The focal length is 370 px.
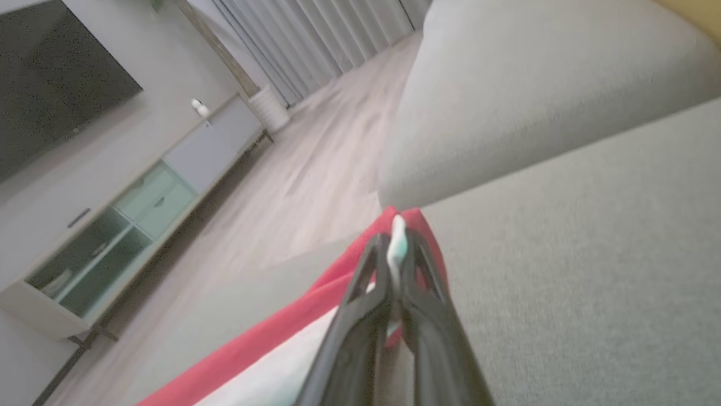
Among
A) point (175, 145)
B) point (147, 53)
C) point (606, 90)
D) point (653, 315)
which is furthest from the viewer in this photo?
point (147, 53)

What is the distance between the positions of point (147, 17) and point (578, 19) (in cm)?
333.2

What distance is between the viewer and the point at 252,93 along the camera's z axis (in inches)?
142.95

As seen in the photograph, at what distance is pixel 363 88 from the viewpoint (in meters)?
2.994

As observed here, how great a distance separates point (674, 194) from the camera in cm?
25.3

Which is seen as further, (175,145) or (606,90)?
(175,145)

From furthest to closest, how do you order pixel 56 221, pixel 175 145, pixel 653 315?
pixel 175 145
pixel 56 221
pixel 653 315

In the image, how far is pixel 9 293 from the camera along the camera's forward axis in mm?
1728

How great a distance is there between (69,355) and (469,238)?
234.3cm

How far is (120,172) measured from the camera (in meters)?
2.462

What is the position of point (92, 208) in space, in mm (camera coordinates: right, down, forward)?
(-1545, 32, 2250)

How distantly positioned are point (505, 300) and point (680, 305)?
0.355 ft

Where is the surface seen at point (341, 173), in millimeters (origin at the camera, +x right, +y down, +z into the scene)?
(-90, -144, 1854)

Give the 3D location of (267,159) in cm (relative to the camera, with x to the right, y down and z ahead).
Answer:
(-72.9, -34.5, 303.6)

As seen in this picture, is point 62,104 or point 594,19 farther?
point 62,104

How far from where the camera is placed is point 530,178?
0.377 m

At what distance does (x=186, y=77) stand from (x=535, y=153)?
128.55 inches

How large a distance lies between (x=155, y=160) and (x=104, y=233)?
517 millimetres

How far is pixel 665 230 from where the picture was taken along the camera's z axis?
0.778ft

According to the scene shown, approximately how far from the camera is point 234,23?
3.840 m

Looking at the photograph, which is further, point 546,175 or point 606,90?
point 606,90

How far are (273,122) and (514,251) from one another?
352.2 centimetres

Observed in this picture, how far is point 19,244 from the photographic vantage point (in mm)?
1914
